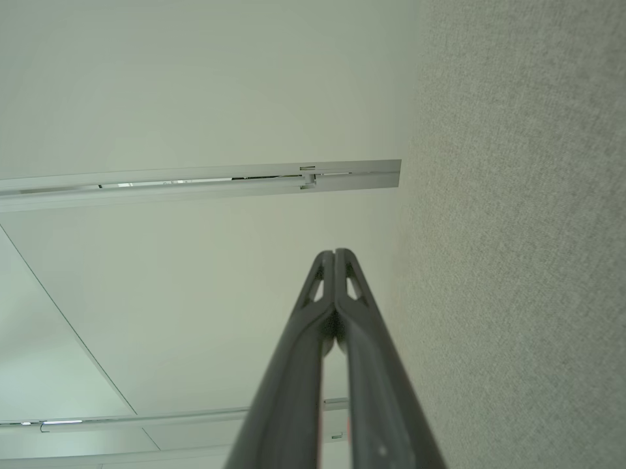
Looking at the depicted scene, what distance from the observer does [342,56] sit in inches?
24.31

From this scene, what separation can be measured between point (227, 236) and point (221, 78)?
379 mm

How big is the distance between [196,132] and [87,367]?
2.993ft

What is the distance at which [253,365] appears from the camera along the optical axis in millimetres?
1171

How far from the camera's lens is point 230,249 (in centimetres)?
87.1

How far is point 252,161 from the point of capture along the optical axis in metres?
0.739

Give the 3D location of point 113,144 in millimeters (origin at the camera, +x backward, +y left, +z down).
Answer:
(-705, 434, -196)

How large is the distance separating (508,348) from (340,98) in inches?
23.22

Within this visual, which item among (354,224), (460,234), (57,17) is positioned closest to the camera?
(460,234)

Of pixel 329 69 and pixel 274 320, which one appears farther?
pixel 274 320

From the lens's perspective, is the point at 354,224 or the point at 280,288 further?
the point at 280,288

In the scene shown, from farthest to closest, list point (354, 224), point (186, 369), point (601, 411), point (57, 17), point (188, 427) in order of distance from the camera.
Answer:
point (188, 427) > point (186, 369) > point (354, 224) > point (57, 17) > point (601, 411)

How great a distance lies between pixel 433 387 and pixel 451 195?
0.197 metres

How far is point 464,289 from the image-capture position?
0.244 meters

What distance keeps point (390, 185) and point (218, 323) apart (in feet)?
2.230

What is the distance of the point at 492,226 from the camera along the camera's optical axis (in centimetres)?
20.4

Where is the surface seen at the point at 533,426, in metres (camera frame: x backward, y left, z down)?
(-0.180, -0.129, 0.113)

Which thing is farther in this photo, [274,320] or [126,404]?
[126,404]

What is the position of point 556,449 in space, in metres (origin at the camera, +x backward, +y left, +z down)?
(-0.163, -0.130, 0.116)

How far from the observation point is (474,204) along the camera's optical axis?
8.84 inches

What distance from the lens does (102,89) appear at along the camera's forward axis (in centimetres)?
64.1

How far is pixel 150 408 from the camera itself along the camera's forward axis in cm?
130.4

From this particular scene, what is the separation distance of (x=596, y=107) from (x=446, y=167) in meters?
0.137
